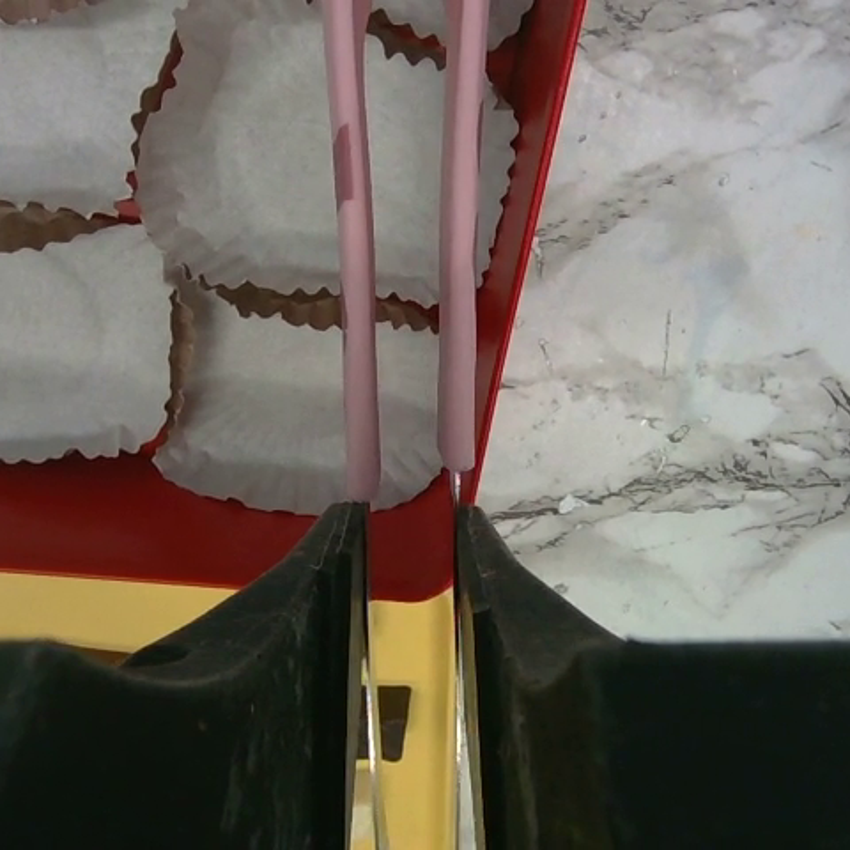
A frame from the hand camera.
<question>Tell me the along-axis distance from the gripper's tips to the red box at x=84, y=517. Round it.</question>
<answer>2 cm</answer>
<question>Is the red box at x=84, y=517 on the left or right of the gripper as seen in the photo?</question>
<answer>left</answer>
